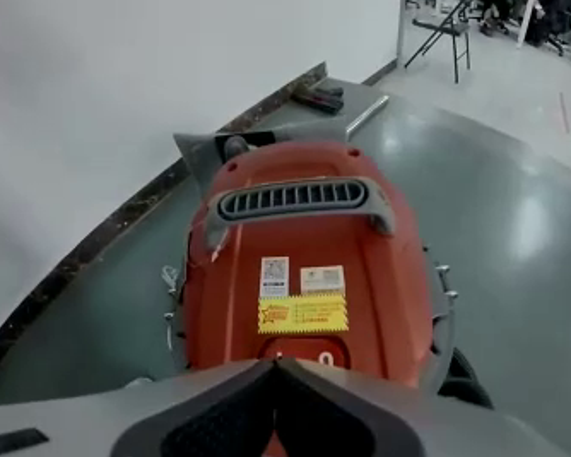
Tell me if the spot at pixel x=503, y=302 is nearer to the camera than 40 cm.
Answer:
Nope
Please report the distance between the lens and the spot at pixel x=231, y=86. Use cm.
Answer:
About 93.1 cm
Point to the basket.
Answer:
Not in this picture
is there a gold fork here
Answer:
Nope
